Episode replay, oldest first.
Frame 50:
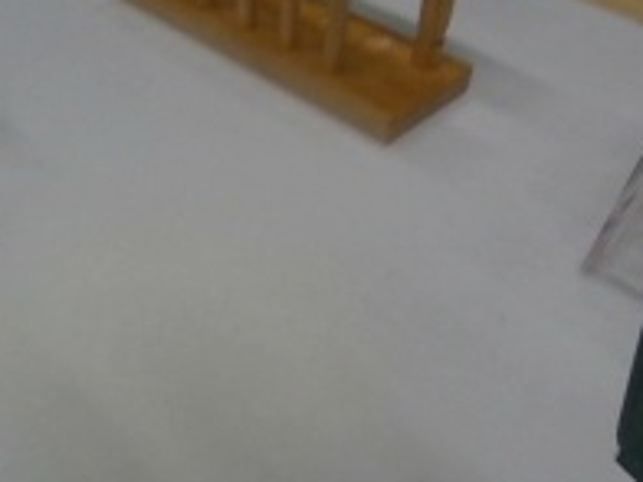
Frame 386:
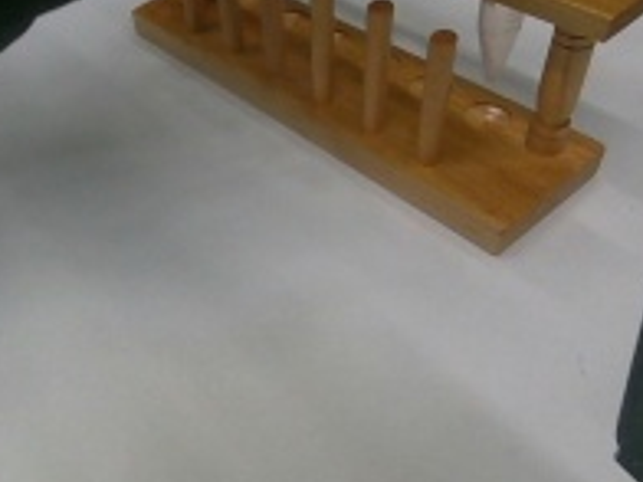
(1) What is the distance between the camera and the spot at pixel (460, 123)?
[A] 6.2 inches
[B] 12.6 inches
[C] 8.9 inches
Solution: B
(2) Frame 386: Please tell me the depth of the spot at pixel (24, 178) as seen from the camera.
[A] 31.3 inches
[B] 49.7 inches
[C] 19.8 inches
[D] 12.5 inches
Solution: D
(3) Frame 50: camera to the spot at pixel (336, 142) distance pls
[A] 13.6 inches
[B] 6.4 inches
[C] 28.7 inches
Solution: A
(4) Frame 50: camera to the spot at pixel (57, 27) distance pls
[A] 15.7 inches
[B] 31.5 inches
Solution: A
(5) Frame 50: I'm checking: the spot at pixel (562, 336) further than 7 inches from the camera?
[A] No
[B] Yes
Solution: B
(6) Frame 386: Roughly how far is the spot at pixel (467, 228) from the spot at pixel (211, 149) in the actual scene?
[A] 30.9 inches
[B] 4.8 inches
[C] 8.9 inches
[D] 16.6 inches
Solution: B
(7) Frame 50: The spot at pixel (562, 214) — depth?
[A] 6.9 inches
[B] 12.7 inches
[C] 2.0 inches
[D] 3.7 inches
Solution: B
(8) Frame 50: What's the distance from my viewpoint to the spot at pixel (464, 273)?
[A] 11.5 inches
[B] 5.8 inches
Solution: A
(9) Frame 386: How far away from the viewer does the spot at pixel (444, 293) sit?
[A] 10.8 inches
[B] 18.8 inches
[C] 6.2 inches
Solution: A
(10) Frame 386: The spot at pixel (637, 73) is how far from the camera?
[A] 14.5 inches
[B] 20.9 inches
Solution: A
